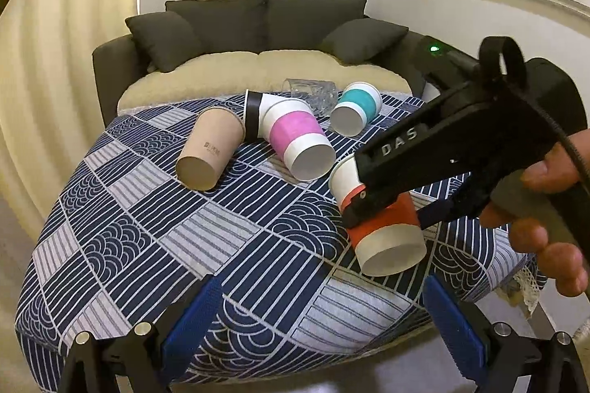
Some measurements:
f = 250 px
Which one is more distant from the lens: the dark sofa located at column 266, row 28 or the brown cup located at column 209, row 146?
The dark sofa.
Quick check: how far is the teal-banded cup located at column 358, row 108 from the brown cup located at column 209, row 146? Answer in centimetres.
22.2 cm.
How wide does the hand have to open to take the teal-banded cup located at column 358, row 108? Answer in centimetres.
6.3 cm.
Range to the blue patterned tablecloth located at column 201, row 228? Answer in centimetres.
22.0 cm.
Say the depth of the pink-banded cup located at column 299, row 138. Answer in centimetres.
25.9 cm.
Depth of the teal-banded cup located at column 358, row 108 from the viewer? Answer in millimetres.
352 mm.
